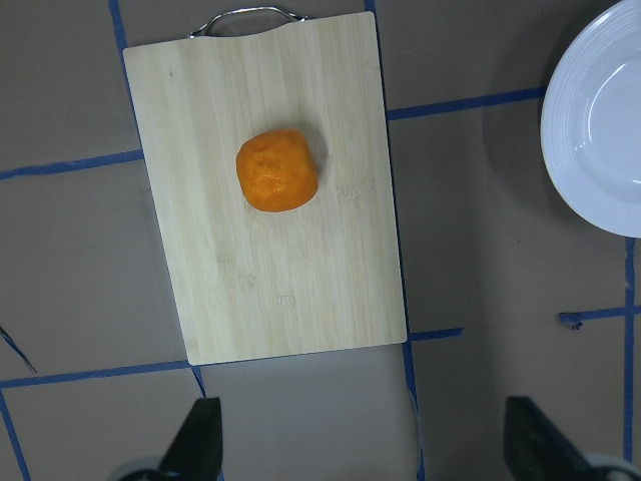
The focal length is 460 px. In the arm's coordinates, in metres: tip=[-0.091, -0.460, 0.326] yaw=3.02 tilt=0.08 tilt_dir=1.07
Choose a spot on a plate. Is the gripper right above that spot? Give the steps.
Plate: at (591, 117)
Going straight down, the gripper lands at: (346, 238)
Error right in the image ~ 0.233 m
Error up in the image ~ 0.115 m
Image right, in the arm's axes = (cos(yaw), sin(yaw)) = (cos(3.02), sin(3.02)) = (-0.993, 0.121)
Image up, in the arm's axes = (-sin(yaw), cos(yaw)) = (-0.121, -0.993)
Move = error right * image right + error up * image up = 0.233 * (-0.993, 0.121) + 0.115 * (-0.121, -0.993) = (-0.245, -0.086) m
Goal = tip + move = (-0.091, -0.460) + (-0.245, -0.086) = (-0.336, -0.546) m
Distance to move = sqrt((-0.245)**2 + (-0.086)**2) = 0.260 m
Lined up (within 0.02 m)? 0.260 >= 0.02, so no
